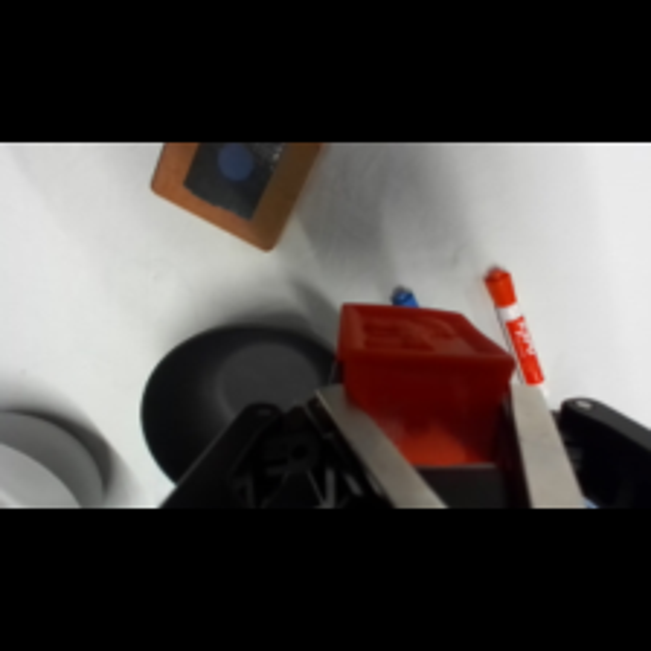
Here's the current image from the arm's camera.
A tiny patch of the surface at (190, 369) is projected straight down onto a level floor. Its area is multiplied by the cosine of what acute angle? About 64°
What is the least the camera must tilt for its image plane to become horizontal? About 19°
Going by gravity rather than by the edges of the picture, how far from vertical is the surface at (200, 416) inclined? About 35°
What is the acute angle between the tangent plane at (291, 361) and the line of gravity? About 88°
